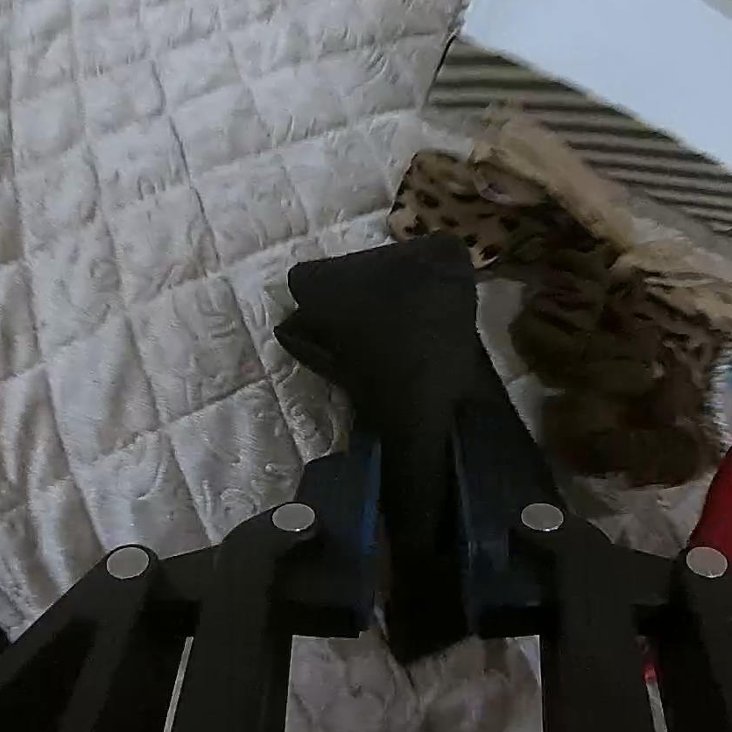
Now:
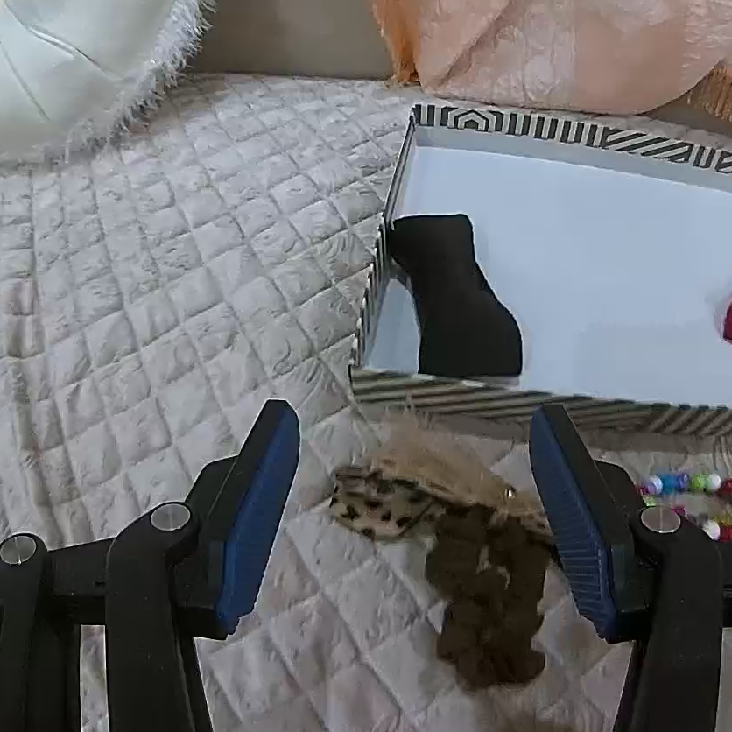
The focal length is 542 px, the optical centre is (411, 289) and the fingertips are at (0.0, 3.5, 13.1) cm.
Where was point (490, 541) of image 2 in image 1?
[608, 295]
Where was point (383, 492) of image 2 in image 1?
[483, 196]
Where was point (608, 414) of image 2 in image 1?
[717, 196]
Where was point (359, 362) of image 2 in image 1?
[461, 35]
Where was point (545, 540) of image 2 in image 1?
[676, 307]
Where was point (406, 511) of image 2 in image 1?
[499, 239]
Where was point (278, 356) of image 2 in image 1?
[331, 34]
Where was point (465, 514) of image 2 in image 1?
[589, 247]
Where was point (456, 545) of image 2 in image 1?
[573, 285]
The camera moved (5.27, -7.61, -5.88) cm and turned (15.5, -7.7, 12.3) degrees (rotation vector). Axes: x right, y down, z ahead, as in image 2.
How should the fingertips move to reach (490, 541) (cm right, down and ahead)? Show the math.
Match in image 1: (608, 295)
Lens distortion: large, but it mostly cancels out here
Corrected for the turn = (608, 295) rotated by (-15.5, 7.7, -12.3) degrees = (716, 394)
Shift in x = 716 - 490 = 226 px
Pixels from centre = 716 - 411 = 305 px
Depth = (focal length * move right - pixels from centre * move ahead) / shift = (542 * 5.27 - 305 * (-5.88)) / 226 = (2856.34 - (-1793.4)) / 226 = 4649.74 / 226 = 20.6 cm
Right of the camera ≈ 3.3 cm
Down from the camera ≈ 10.4 cm
From the fingertips = (right, down, depth) - fingertips = (3.3, 10.4, 20.6) - (0.0, 3.5, 13.1) = (3.3, 6.9, 7.5) cm
Between the fingers? no
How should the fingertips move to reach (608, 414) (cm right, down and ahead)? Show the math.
Match in image 1: (717, 196)
Lens distortion: too large to triangulate
Estimated depth ≈ 24.2 cm
Right of the camera ≈ 9.5 cm
Down from the camera ≈ 6.0 cm
From the fingertips = (right, down, depth) - fingertips = (9.5, 6.0, 24.2) - (0.0, 3.5, 13.1) = (9.5, 2.5, 11.1) cm
Between the fingers? no
